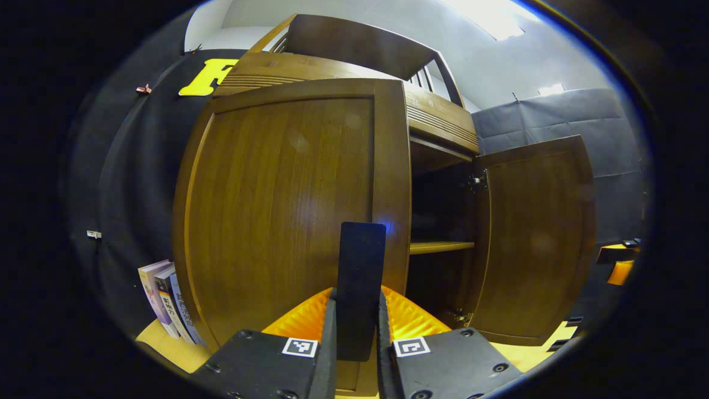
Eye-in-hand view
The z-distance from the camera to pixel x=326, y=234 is 17cm.
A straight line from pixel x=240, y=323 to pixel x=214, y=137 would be 26cm long.
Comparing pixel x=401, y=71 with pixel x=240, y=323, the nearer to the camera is pixel x=240, y=323.
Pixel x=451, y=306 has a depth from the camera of 38cm.
